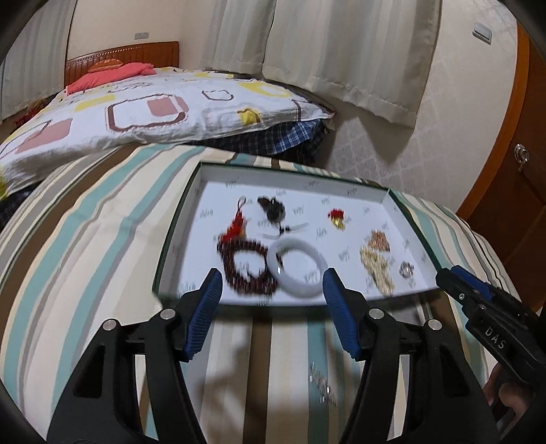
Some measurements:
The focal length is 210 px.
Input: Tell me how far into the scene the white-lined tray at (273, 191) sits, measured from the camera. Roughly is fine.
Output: It's about 32cm away.
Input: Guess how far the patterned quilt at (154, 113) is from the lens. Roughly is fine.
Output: Roughly 48cm.
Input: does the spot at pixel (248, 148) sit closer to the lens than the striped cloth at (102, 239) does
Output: No.
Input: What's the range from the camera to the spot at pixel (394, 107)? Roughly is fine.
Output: Somewhere near 59cm.
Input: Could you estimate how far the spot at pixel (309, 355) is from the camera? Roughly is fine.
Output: The camera is 15cm from the spot at pixel (309, 355).
